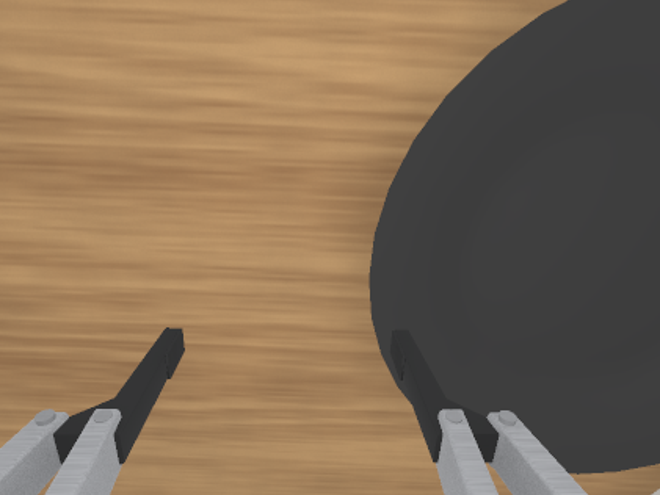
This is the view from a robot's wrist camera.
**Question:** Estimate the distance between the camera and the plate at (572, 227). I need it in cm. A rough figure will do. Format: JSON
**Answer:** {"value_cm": 20}

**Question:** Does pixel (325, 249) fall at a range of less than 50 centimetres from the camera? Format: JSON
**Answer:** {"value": true}

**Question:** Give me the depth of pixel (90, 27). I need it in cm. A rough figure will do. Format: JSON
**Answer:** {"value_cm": 17}

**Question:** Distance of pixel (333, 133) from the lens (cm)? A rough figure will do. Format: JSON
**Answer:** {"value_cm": 19}

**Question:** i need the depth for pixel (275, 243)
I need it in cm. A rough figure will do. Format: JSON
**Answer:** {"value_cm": 20}

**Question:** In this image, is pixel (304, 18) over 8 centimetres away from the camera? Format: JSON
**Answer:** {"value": true}

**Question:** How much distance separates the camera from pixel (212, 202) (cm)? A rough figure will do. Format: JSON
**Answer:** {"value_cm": 20}

